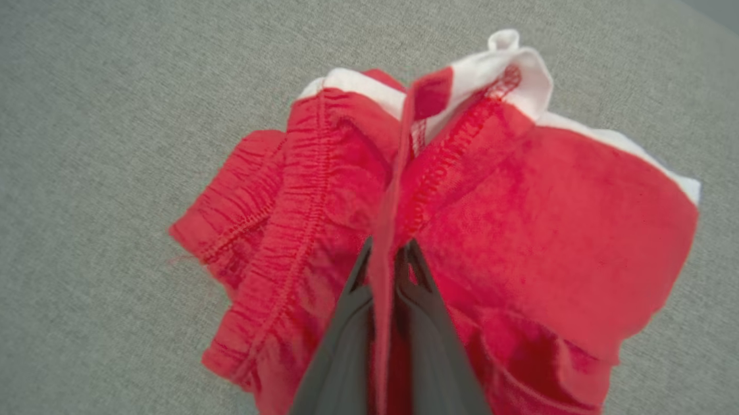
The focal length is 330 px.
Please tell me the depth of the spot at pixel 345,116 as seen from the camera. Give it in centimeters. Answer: 12.6 centimeters
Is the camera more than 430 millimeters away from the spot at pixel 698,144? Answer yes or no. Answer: no
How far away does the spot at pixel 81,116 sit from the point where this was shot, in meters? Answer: 0.164 meters
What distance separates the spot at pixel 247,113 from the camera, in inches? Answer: 6.5 inches
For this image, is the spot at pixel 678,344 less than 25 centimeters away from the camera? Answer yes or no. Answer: yes
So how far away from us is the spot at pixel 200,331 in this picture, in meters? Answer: 0.148 meters
